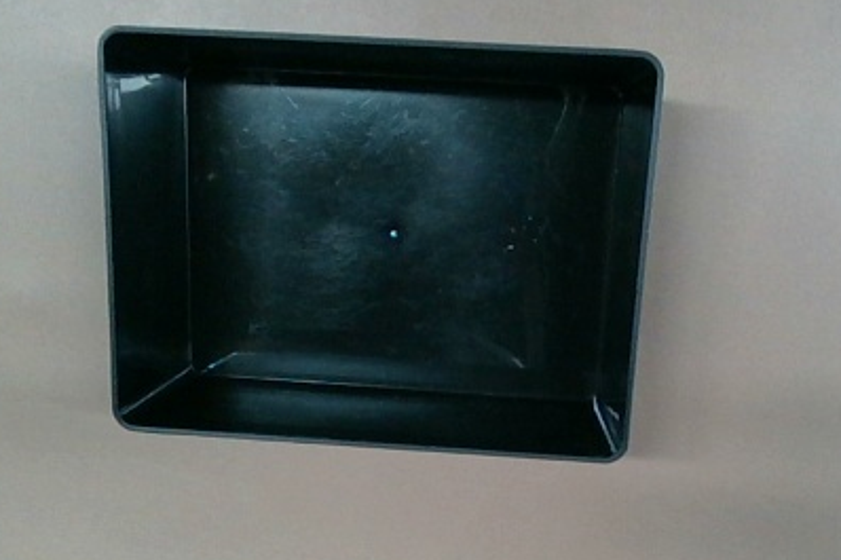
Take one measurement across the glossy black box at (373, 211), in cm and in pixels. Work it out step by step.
Actual span ≈ 24.7 cm
Endpoints: (361, 443), (382, 40)
Span in pixels = √((382 - 361)² + (443 - 40)²) = 404 px
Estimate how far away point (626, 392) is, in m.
0.510
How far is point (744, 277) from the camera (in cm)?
57.0
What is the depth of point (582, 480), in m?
0.603
